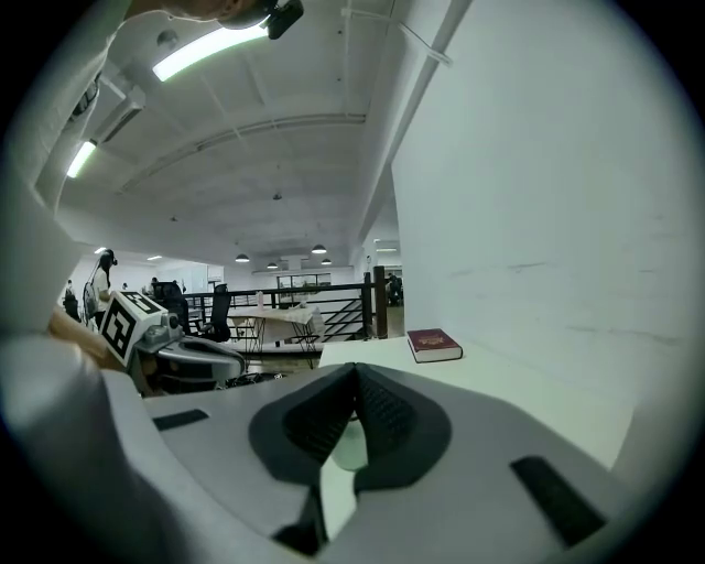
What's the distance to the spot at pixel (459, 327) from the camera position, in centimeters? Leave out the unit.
67.4
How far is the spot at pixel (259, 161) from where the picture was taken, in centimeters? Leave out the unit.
266.0
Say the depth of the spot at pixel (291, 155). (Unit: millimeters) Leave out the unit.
2731
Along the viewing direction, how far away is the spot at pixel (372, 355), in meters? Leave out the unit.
0.608
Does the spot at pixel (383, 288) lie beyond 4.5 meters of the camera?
no
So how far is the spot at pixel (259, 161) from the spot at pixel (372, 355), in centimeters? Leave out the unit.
400.0
